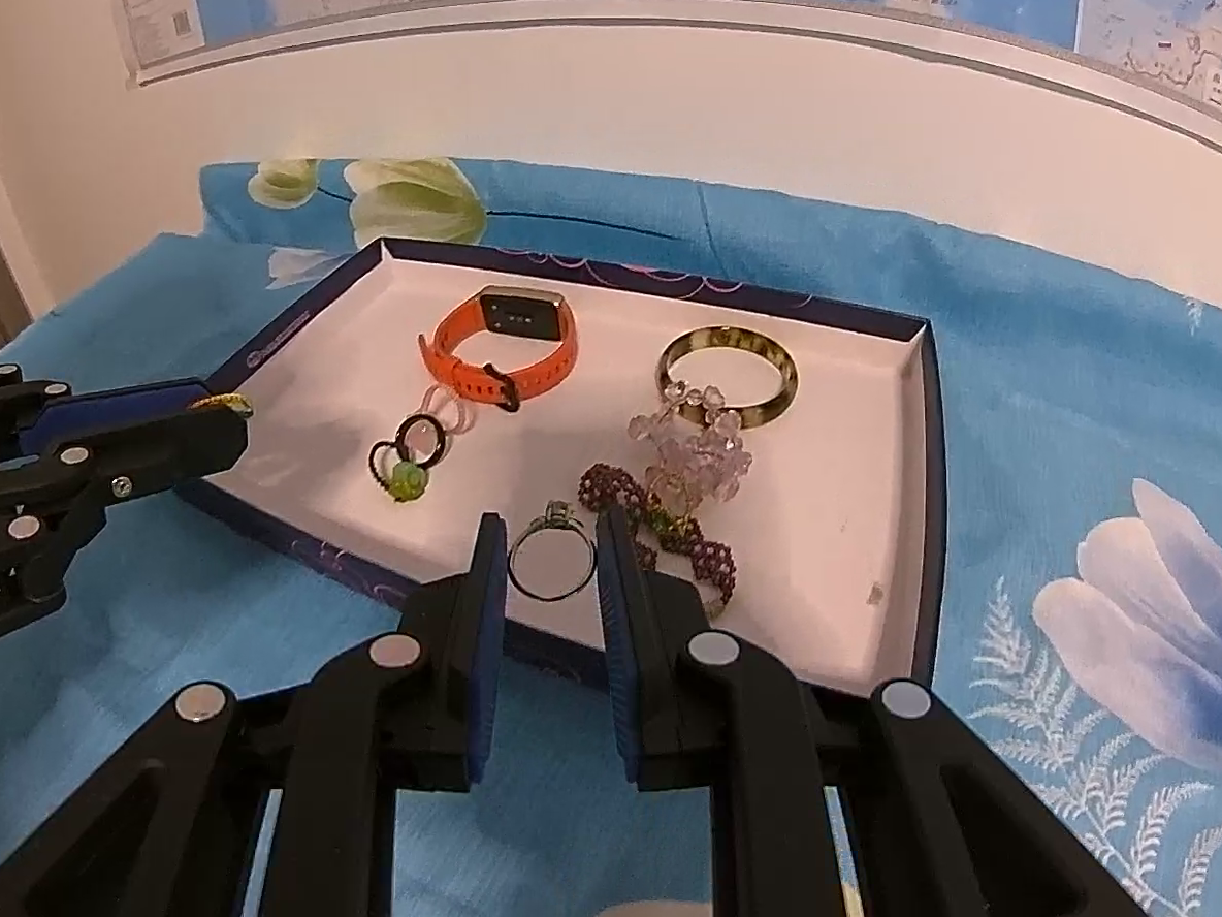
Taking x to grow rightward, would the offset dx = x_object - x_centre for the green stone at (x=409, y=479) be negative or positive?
negative
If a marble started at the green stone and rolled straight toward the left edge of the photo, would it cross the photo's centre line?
no
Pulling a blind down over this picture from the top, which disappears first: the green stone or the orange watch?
the orange watch
